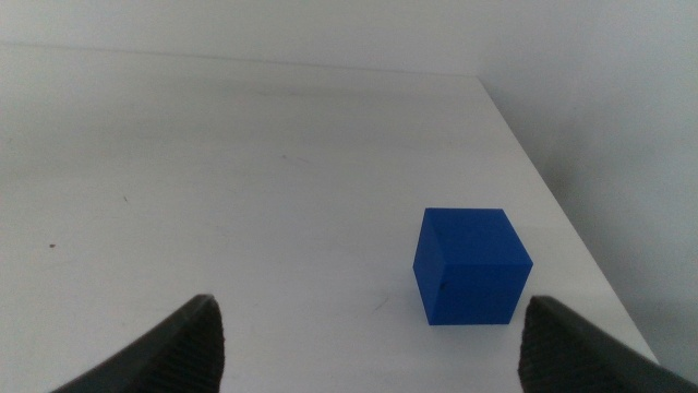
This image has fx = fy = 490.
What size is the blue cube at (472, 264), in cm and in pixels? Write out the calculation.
Physical size ≈ 7.1 cm
Endpoints: (472, 209), (472, 324)
Size in the image = 324 − 209 = 115 px
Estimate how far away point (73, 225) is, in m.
0.344
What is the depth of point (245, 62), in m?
0.606
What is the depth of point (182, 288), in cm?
30.9
